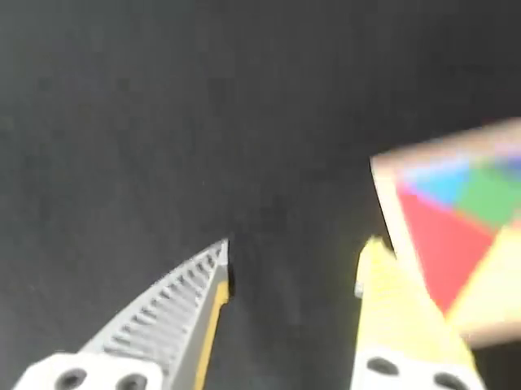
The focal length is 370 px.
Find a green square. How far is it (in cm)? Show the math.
Pixel: (491, 195)
Opposite edges: (467, 184), (515, 209)
Size in the image = √((515 - 467)² + (209 - 184)²) = 54 px
Physical size ≈ 3.1 cm
Distance from the camera = focal length × physical size / size in the image = 370 × 3.1 / 54 = 21.2 cm
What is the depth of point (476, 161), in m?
0.220
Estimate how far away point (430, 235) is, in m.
0.224
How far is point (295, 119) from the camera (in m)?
0.233
